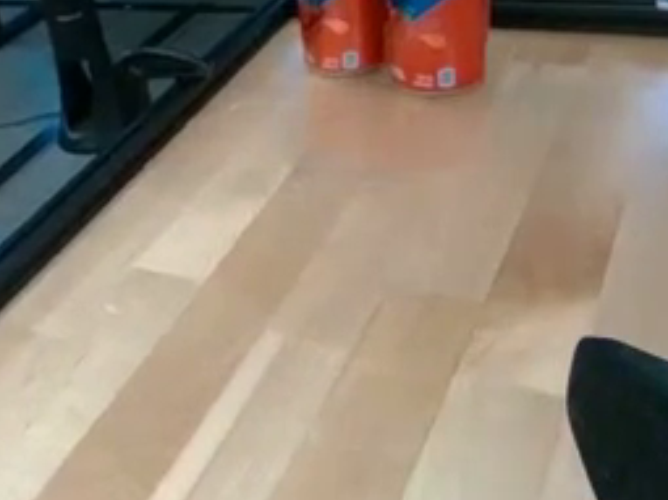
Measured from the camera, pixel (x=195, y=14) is 337.8 cm away.
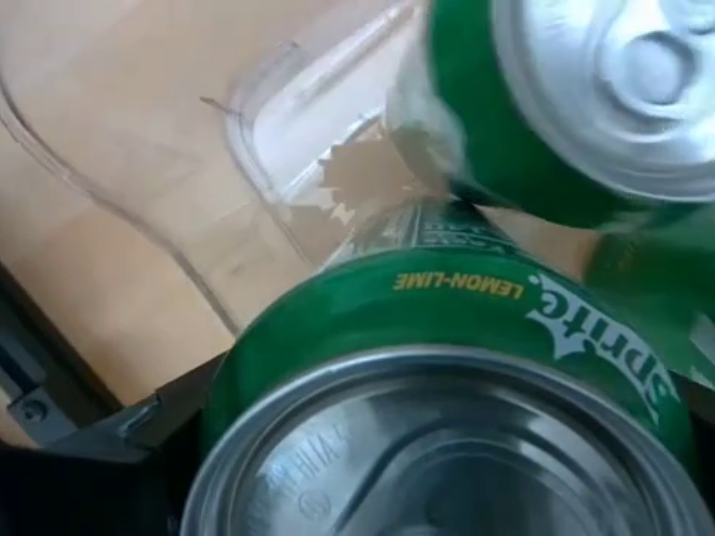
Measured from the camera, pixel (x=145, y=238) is 20.0 cm away.
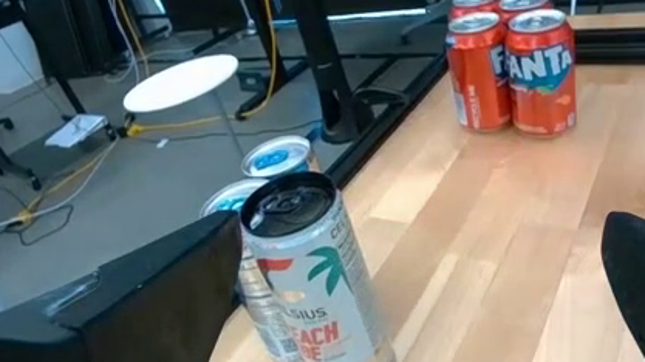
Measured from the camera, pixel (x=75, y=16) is 437.4 cm away.
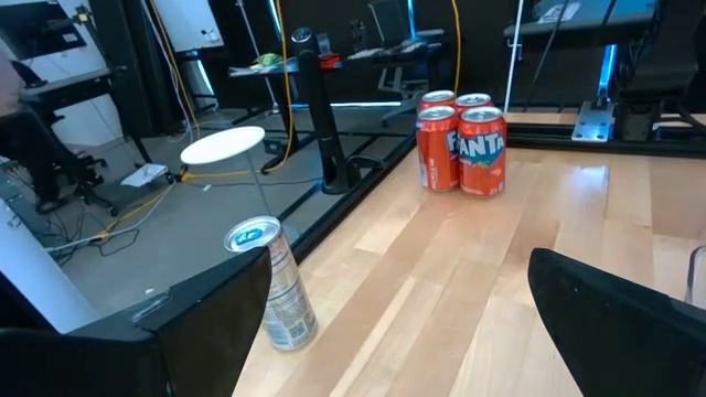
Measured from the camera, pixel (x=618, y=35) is 83.1 cm away.
